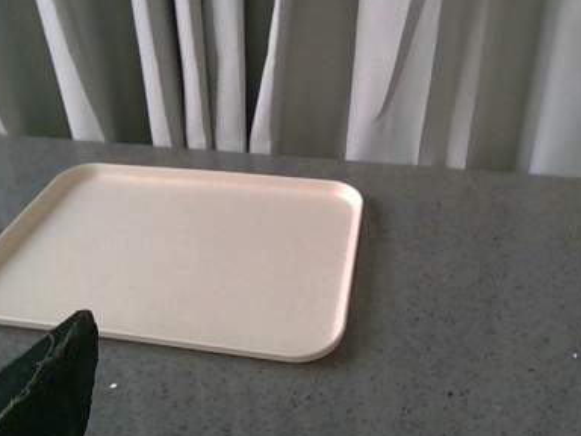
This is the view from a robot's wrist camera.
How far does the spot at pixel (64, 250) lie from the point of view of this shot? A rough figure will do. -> 52 centimetres
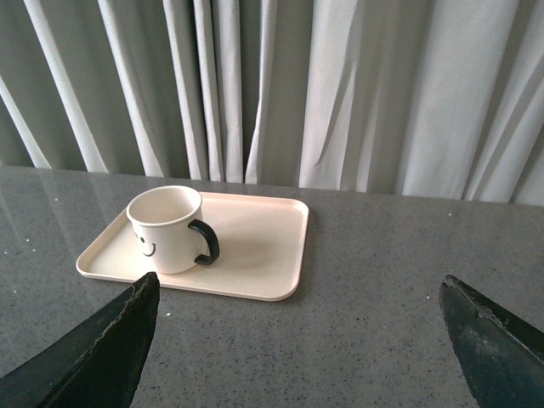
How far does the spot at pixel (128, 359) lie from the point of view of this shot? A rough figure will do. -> 8 centimetres
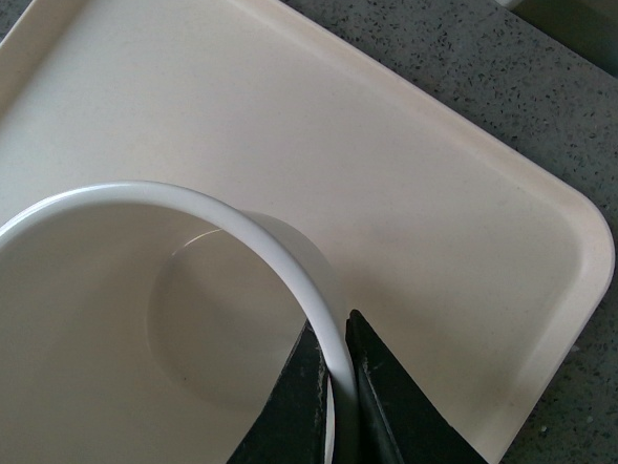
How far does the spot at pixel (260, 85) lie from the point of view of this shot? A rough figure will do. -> 21 centimetres
